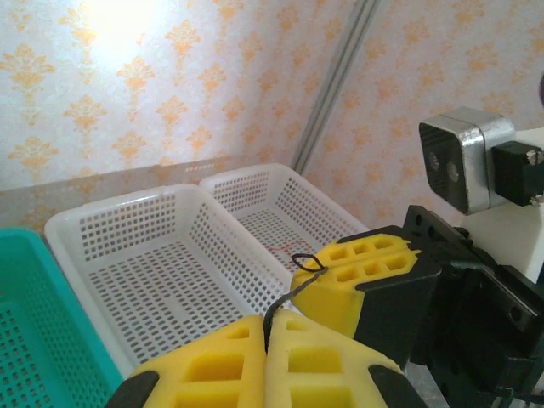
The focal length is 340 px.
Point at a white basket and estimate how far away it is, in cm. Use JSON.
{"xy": [161, 267], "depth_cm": 58.1}
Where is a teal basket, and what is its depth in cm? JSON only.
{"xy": [55, 361], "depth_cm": 40.6}
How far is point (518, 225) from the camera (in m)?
0.149
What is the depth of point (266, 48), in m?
0.644
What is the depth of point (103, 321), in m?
0.376
